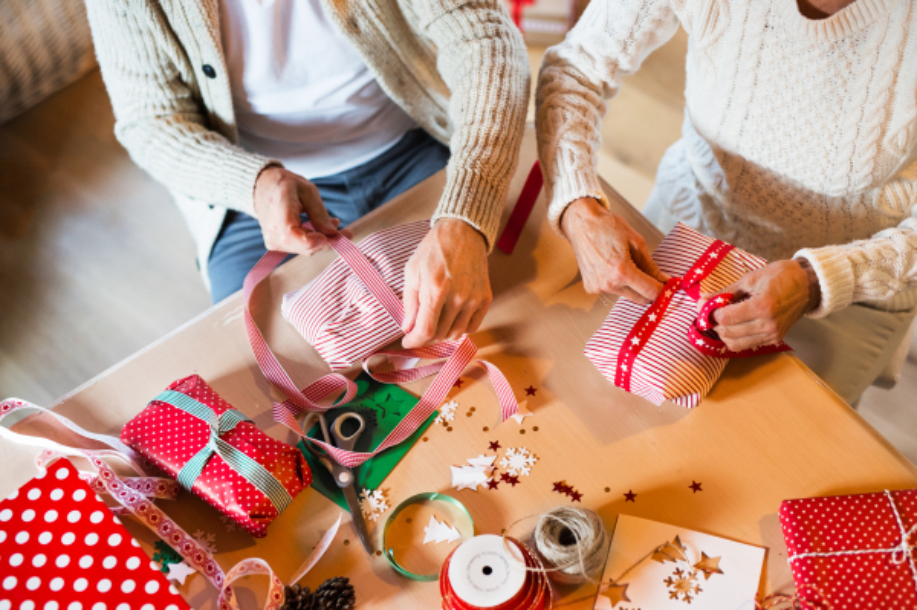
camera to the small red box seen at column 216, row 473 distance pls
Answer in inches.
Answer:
Depth: 36.2 inches.
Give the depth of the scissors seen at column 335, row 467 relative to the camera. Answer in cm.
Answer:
It's 98.3 centimetres away.
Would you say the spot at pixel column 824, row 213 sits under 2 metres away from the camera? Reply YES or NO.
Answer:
YES
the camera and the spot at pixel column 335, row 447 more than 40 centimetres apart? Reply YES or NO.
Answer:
YES
